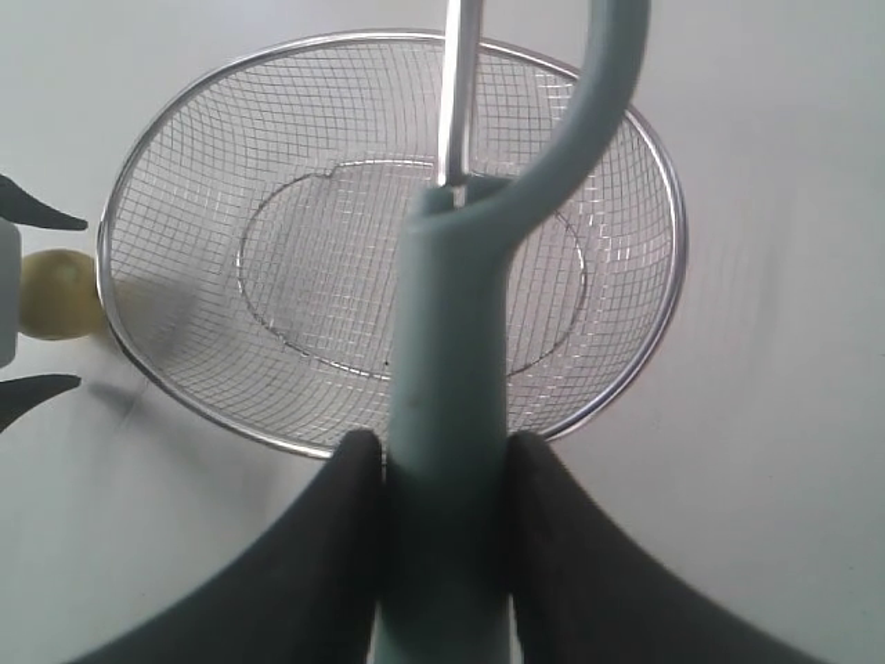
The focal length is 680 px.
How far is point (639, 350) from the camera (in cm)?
27.1
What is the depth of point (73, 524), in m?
0.41
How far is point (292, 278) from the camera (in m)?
0.41
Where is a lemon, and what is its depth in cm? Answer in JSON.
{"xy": [60, 307], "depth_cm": 40.2}
